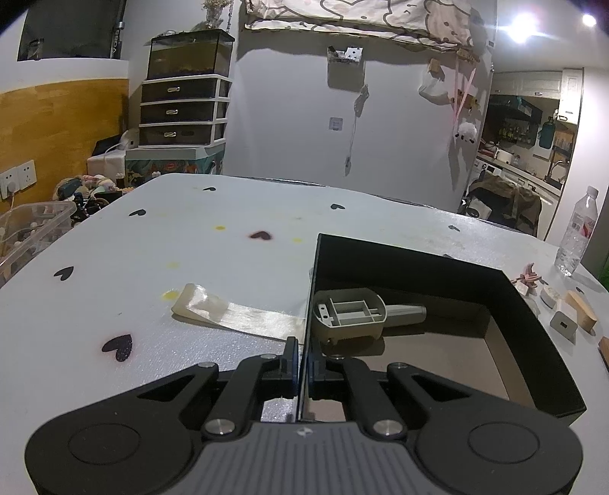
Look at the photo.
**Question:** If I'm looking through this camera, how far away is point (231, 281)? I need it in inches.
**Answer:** Point (231, 281) sits about 11.3 in away.

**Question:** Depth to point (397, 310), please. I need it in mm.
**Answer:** 245 mm or so.

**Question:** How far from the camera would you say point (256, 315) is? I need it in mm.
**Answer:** Its depth is about 250 mm.

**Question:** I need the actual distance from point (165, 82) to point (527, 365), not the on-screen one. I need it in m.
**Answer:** It's about 1.246 m.

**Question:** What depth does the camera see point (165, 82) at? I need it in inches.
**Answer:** Looks like 31.2 in.

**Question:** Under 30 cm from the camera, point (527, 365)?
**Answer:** Yes

